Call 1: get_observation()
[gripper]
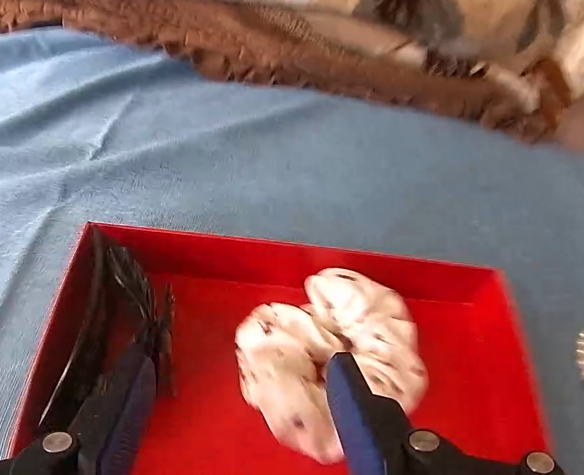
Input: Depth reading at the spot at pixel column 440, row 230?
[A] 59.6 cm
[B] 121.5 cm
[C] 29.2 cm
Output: C
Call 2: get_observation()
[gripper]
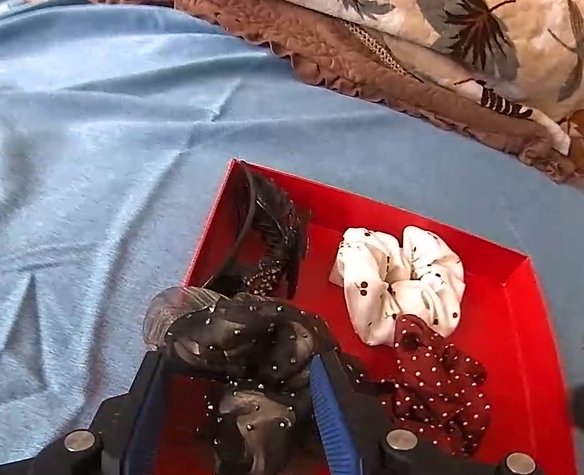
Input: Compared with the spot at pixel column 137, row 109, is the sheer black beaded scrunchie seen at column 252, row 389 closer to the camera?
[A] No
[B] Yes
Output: B
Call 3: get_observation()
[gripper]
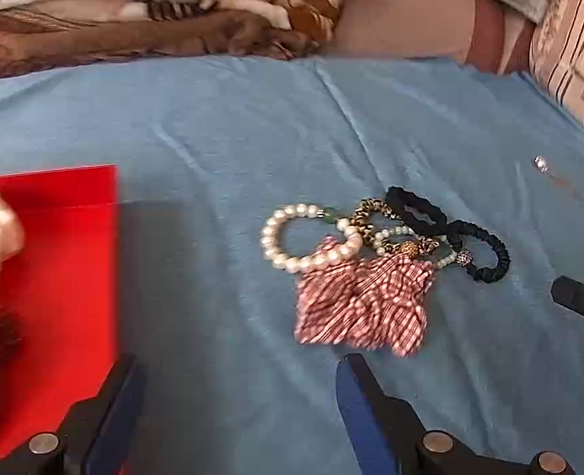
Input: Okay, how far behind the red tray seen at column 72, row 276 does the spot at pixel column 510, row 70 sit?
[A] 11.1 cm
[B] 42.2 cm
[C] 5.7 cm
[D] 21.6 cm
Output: B
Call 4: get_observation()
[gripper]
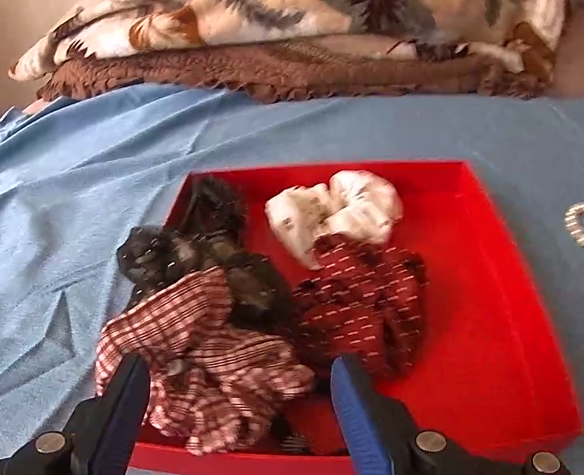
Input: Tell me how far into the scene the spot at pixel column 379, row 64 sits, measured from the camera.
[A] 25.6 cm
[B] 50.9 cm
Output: B
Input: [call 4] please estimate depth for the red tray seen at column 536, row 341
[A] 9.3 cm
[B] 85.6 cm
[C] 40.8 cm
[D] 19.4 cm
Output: D
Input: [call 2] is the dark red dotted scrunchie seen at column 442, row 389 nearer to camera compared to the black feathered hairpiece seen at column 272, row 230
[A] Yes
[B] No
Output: A
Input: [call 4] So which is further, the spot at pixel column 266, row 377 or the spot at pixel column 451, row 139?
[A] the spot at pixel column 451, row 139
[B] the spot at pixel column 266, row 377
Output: A
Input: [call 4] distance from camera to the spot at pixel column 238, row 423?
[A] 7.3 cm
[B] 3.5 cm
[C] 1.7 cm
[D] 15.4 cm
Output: D
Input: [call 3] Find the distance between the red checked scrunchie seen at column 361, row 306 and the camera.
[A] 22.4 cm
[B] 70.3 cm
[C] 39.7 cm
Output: A
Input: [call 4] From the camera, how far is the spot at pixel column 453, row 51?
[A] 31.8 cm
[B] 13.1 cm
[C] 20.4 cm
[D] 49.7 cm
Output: D
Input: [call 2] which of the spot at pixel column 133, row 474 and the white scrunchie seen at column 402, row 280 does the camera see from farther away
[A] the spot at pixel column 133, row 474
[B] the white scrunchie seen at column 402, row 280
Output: B
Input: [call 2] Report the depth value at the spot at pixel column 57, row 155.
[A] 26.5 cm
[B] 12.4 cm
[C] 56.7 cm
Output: A
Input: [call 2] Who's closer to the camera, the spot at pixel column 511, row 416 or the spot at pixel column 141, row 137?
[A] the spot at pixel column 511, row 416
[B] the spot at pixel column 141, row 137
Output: A
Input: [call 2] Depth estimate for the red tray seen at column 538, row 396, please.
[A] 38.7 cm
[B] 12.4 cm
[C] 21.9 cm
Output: C
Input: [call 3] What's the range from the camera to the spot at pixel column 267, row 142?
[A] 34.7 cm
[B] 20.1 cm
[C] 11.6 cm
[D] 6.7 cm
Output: A
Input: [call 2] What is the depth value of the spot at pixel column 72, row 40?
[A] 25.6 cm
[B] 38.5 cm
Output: B
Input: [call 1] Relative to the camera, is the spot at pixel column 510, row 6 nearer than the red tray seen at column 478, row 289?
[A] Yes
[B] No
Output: B
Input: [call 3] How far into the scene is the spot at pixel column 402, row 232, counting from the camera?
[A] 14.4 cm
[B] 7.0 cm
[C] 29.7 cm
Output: C
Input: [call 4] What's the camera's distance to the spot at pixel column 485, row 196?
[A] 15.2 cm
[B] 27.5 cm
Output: B
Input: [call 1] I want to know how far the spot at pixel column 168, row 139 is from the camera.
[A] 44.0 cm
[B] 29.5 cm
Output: B
